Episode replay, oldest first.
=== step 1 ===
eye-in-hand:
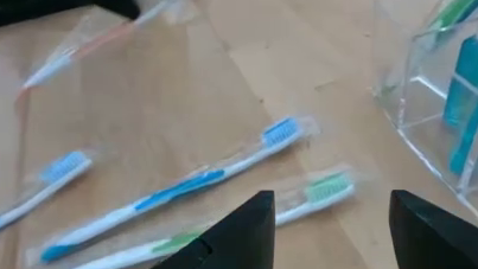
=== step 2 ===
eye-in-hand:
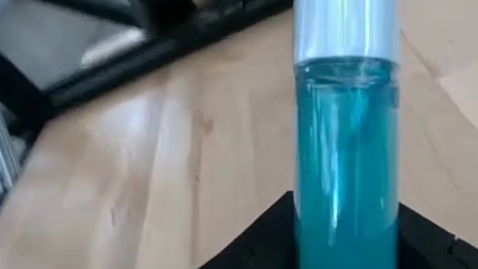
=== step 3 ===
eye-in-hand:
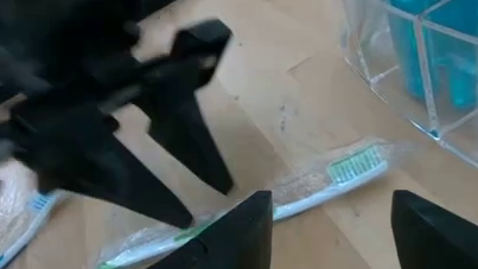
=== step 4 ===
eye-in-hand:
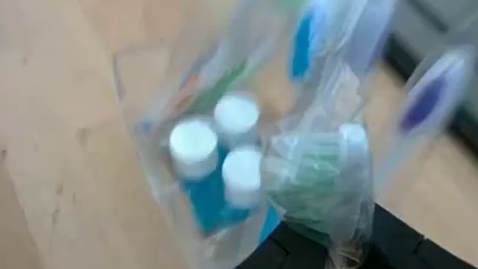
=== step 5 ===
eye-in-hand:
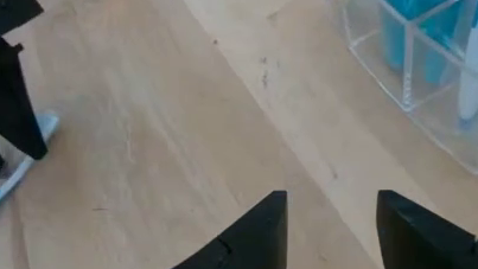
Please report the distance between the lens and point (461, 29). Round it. 18 centimeters
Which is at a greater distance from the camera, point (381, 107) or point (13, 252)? Point (13, 252)
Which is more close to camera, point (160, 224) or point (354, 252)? Point (354, 252)
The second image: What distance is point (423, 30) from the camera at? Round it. 29 centimeters
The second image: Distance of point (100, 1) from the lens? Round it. 44 centimeters
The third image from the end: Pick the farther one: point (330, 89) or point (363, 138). Point (330, 89)
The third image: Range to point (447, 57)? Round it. 17 centimeters
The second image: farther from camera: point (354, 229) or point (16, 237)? Point (16, 237)
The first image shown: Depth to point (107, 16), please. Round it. 49 centimeters
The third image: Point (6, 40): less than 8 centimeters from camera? No
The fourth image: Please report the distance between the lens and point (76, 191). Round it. 27 centimeters
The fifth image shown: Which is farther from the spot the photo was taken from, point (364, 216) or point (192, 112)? Point (192, 112)
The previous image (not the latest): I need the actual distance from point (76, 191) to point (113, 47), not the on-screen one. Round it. 13 centimeters
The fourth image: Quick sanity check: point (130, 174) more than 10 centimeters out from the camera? Yes
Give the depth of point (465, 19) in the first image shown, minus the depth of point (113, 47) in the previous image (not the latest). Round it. -11 centimeters
